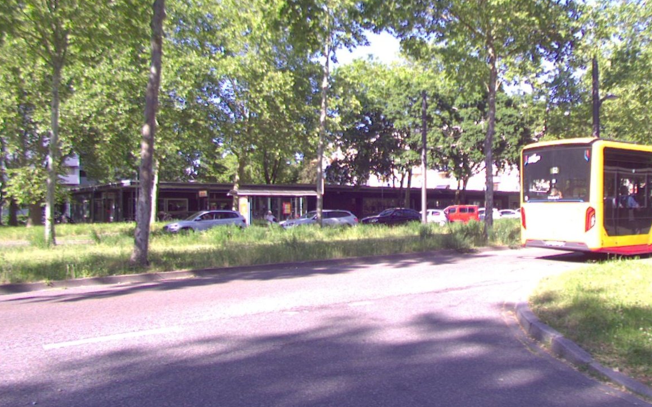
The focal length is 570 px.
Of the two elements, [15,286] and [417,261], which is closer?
[15,286]

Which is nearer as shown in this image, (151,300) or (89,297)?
(151,300)

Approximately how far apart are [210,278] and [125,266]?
1869mm

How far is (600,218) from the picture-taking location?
13.6m

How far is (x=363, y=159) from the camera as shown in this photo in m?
51.8

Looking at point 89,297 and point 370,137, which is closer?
point 89,297

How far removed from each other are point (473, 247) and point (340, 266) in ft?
17.1

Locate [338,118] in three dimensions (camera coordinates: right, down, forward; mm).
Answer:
(1159, -7020, 48039)

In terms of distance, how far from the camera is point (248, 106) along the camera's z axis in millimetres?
42043

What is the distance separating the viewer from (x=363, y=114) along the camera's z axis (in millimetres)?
52496

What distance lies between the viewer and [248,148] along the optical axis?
141 feet

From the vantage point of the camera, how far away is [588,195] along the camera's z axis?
1345 cm

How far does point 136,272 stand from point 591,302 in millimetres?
9652

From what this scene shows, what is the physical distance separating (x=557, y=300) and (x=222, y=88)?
38.4 m

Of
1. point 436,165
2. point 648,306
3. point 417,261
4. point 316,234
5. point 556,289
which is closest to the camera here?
point 648,306

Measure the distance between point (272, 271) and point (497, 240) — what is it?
29.1ft

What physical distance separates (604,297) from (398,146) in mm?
45477

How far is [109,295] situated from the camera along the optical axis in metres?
11.0

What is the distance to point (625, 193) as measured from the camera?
14569 millimetres

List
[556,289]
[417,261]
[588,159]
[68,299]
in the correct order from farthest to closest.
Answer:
[417,261] > [588,159] > [68,299] > [556,289]

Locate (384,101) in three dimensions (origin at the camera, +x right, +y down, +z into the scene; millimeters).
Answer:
(5784, -9708, 54802)

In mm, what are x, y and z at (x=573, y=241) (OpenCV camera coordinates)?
(6359, 958, 13870)

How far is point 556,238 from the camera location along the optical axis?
14.3 m
